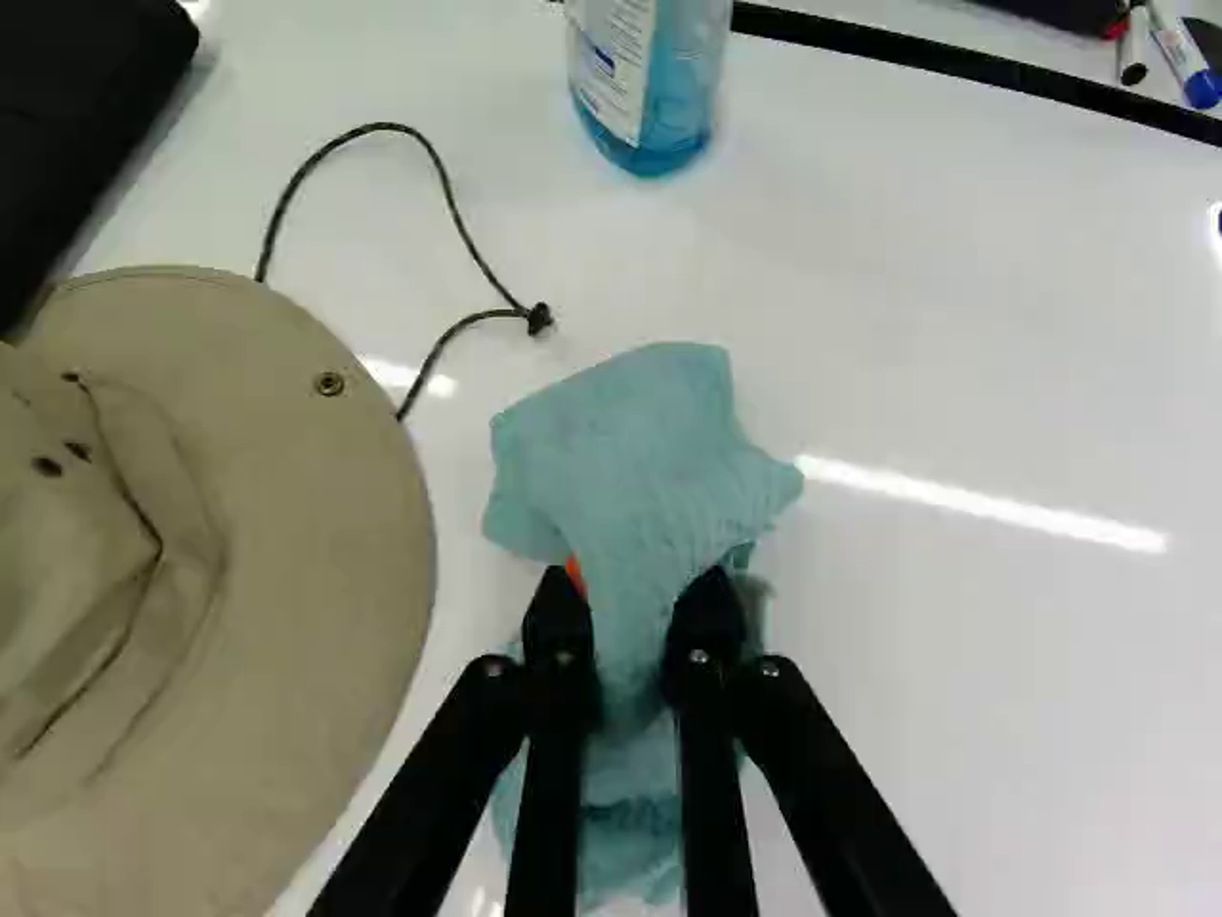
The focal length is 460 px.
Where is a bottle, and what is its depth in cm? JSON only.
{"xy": [642, 56], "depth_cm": 21.7}
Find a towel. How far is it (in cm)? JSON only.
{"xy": [631, 472], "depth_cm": 13.9}
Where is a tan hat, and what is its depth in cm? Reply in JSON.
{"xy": [218, 564], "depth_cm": 18.2}
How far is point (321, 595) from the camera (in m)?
0.190
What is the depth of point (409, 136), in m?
0.280
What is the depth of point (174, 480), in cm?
18.6
